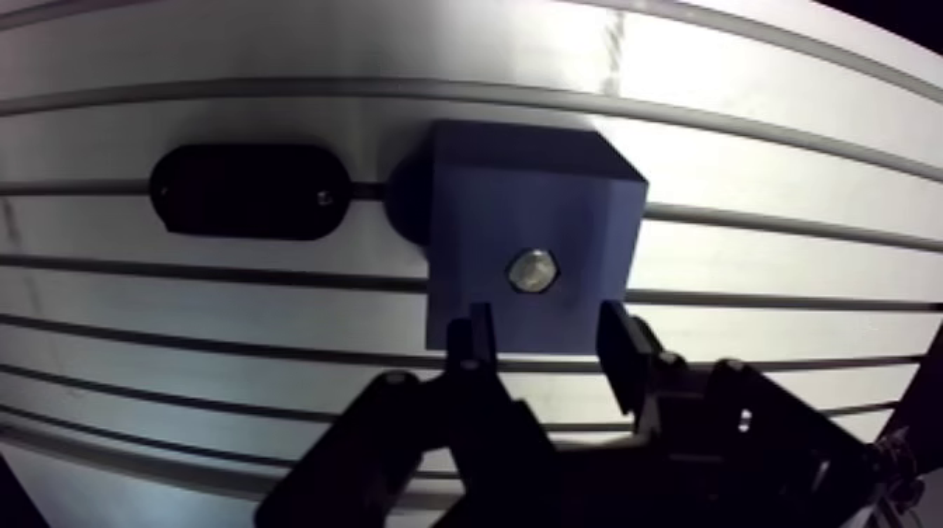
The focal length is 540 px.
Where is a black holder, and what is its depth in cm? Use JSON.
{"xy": [251, 191], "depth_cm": 23.7}
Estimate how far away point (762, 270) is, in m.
0.272
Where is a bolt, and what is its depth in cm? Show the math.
Position in the image: (532, 268)
Endpoints: (516, 288), (550, 254)
Apparent span = sqrt((550 - 516)**2 + (288 - 254)**2) = 48 px
Actual span ~ 1.8 cm
Distance from the camera = focal length * actual span / apparent span = 540 * 1.8 / 48 = 20.2 cm
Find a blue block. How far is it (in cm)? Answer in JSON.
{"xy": [493, 181], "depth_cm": 17.6}
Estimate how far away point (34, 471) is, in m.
0.353
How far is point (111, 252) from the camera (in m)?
0.265
